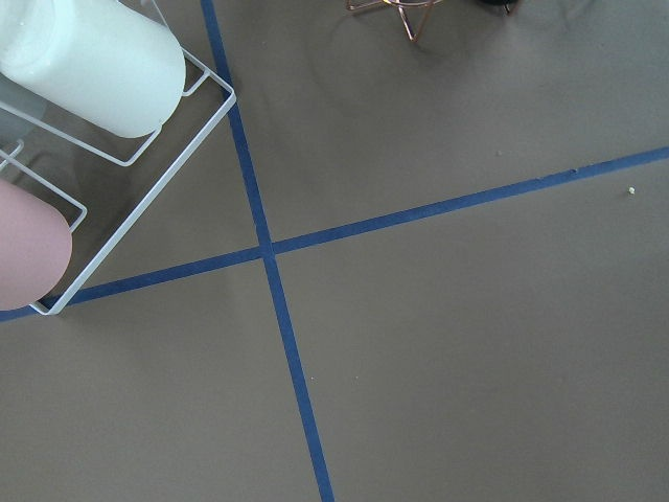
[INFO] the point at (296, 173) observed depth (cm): 39.7
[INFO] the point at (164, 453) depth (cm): 37.5
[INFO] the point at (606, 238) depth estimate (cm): 40.5
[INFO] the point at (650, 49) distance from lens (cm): 42.0
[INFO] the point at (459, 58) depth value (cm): 41.1
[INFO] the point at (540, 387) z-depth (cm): 39.3
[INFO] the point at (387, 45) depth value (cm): 40.9
